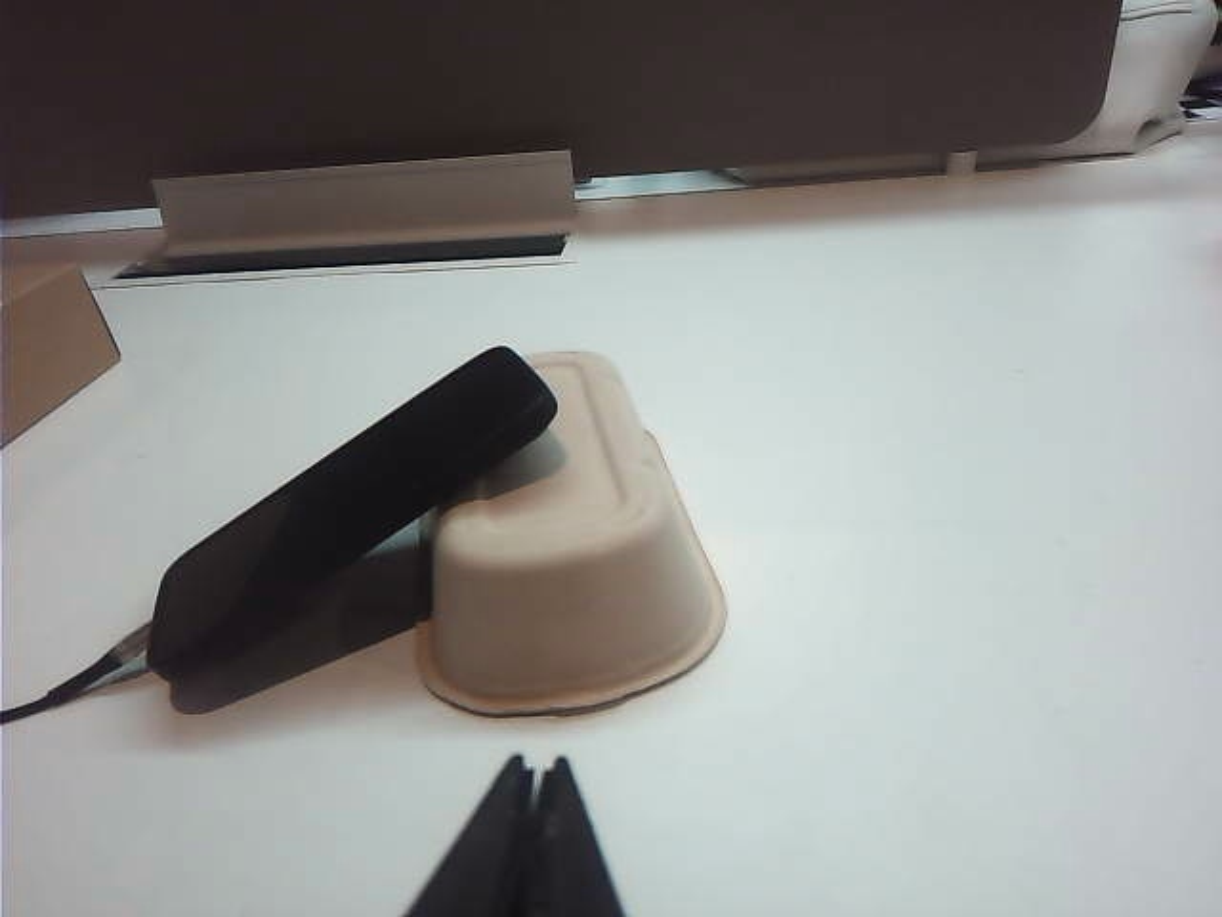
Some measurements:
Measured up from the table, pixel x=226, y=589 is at 3 centimeters.
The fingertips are 14 centimeters off the table.
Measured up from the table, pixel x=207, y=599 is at 3 centimeters.
